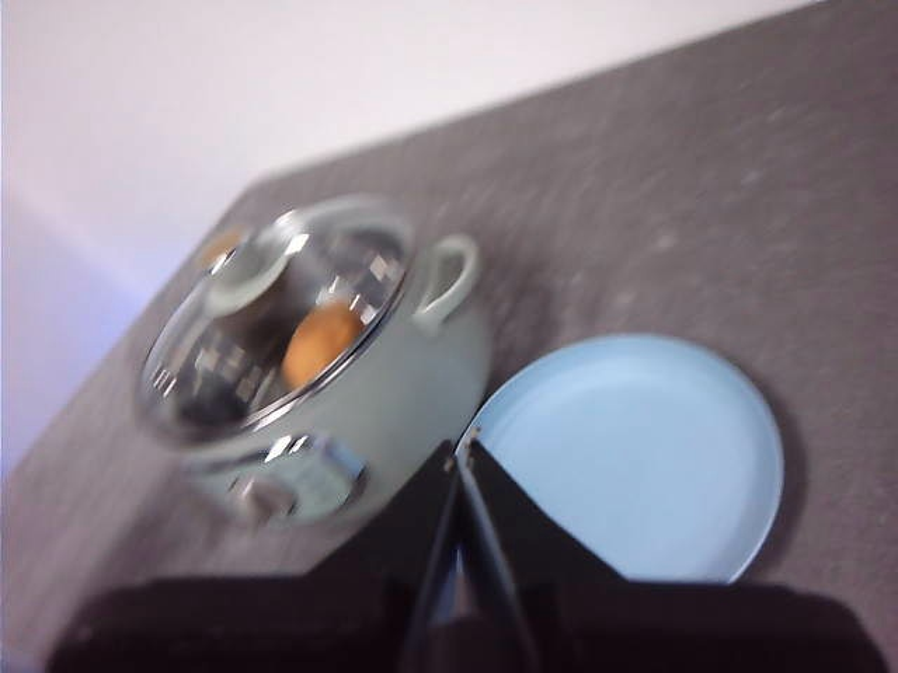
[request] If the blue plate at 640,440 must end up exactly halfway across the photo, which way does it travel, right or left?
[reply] left
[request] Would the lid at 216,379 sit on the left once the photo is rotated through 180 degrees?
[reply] no
